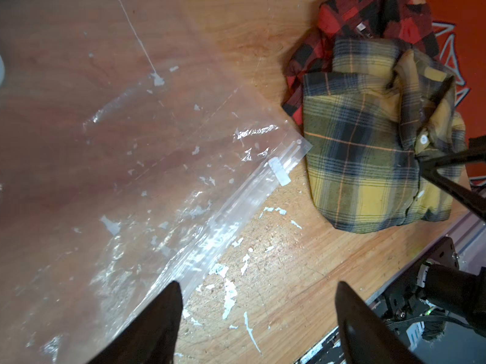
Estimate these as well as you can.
Does the red plaid shirt at x=340, y=18 lie closer than 20 centimeters to the tips of the claw? Return a boolean.
false

